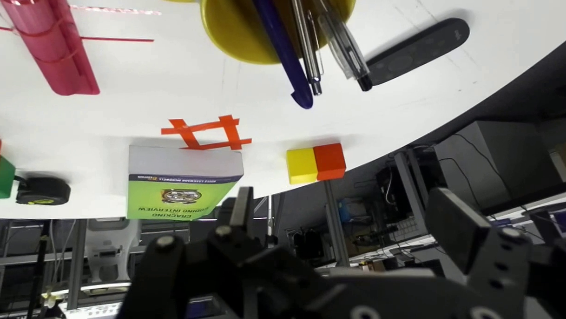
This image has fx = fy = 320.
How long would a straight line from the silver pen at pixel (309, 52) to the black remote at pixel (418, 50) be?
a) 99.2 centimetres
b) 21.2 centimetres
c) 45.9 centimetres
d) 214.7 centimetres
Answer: b) 21.2 centimetres
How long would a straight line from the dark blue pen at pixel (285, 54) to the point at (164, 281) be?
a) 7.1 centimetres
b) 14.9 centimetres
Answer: b) 14.9 centimetres
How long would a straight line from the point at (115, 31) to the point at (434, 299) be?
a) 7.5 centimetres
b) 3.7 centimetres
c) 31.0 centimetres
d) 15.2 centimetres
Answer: c) 31.0 centimetres
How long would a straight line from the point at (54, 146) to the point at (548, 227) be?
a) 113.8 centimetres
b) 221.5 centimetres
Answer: b) 221.5 centimetres
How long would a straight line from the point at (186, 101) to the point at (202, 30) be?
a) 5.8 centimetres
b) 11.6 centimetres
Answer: b) 11.6 centimetres
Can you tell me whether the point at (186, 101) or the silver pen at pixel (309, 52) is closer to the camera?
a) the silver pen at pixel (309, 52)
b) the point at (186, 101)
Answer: a) the silver pen at pixel (309, 52)
